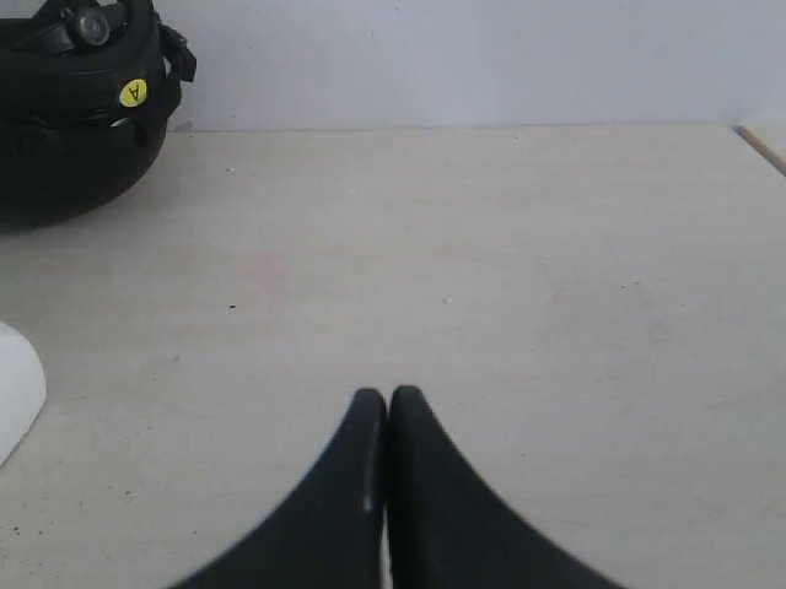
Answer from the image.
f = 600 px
**How far away along the pointing direction is the black helmet at <74, 117> from the gripper fingertips?**
About 0.333 m.

**Lining up with the black helmet at <74, 117> — what's the left/right and up/down move for the gripper?**
Translate 0.214 m to the left and 0.024 m up.

